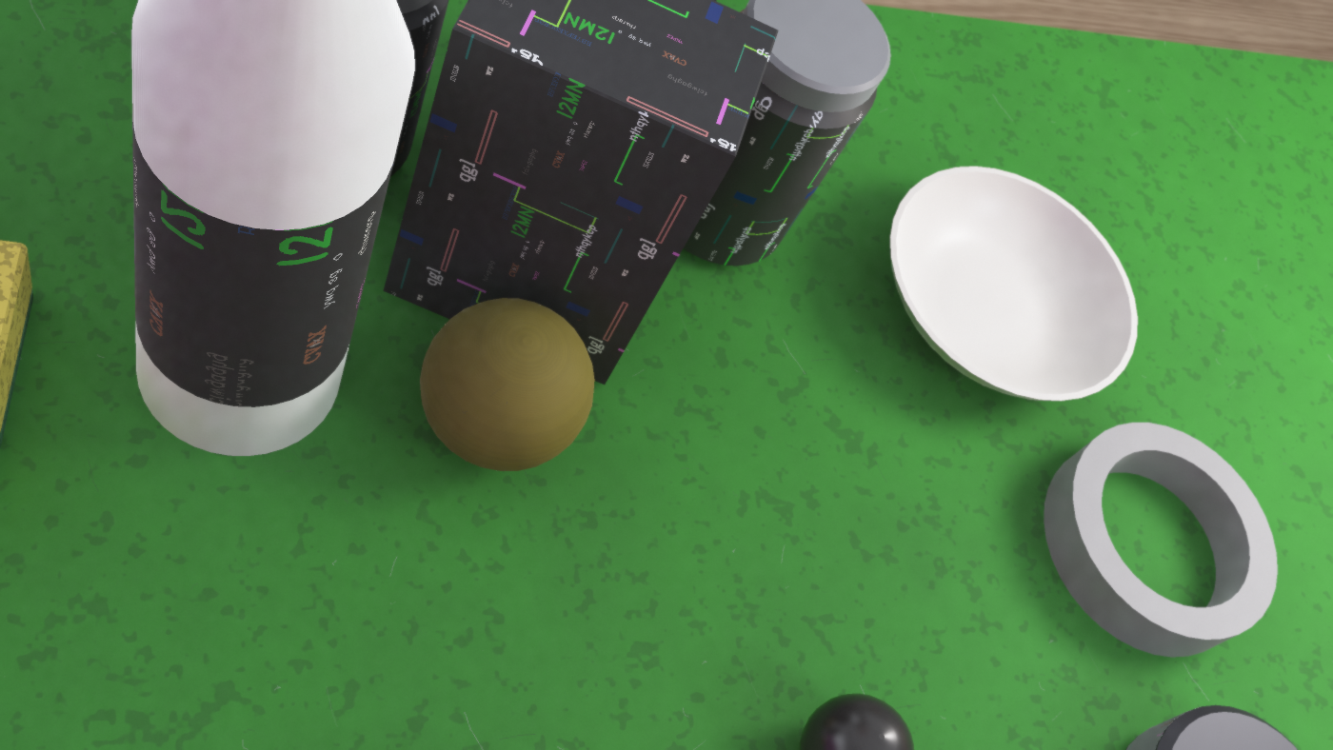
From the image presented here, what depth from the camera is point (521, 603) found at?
0.524 m

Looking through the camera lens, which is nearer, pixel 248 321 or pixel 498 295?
pixel 248 321

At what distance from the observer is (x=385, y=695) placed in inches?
19.31

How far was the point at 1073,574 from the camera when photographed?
601 millimetres

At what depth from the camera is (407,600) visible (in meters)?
0.510

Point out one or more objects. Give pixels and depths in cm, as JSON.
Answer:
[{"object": "bowl", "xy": [1012, 285], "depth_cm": 68.2}]

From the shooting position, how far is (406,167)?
606 mm

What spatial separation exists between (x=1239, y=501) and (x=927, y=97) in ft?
0.862

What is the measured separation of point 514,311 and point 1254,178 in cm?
49.2

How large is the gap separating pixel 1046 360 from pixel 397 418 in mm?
314

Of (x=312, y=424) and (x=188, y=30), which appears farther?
(x=312, y=424)

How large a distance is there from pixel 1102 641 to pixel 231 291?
39.6 centimetres

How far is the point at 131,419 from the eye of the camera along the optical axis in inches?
20.12

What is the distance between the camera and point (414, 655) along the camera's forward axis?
19.72 inches

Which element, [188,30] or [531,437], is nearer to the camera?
[188,30]

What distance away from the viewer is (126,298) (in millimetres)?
534

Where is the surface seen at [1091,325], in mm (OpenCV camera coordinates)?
(208, -24, 671)

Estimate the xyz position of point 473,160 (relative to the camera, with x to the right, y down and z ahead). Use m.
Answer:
(-0.069, -0.077, 0.490)
